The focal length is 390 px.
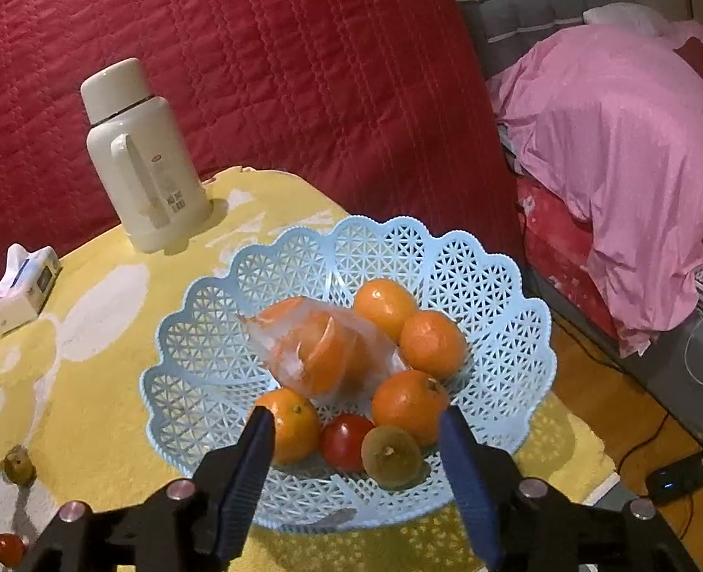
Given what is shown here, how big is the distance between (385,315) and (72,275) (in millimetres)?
491

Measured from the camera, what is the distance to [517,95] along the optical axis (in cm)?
112.6

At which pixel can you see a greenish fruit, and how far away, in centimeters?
[390, 455], 14.9 centimeters

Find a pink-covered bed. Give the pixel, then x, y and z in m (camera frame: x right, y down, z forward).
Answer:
[640,141], at (0.669, -0.357, 0.668)

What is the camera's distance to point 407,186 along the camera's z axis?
3.432ft

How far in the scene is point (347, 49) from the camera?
896 millimetres

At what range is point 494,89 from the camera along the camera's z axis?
1.18m

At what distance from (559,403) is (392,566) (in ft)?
0.42

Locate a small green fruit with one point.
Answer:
[18, 465]

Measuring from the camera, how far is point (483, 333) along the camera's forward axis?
0.22 meters

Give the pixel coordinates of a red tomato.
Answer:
(9, 549)

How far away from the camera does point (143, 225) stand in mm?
432

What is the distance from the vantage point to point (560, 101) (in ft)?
3.01

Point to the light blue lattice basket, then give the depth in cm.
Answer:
(483,279), 23.0 cm

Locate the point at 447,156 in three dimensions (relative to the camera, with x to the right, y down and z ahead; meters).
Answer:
(0.275, -0.380, 1.054)

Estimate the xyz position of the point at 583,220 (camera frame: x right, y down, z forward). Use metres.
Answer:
(0.631, -0.192, 0.907)

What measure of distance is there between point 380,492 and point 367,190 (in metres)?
0.93

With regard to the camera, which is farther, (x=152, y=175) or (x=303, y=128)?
(x=303, y=128)

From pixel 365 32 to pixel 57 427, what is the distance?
1081 mm

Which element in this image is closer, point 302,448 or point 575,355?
point 302,448

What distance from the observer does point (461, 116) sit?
1030 millimetres

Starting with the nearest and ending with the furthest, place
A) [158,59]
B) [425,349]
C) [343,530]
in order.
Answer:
[343,530] → [425,349] → [158,59]
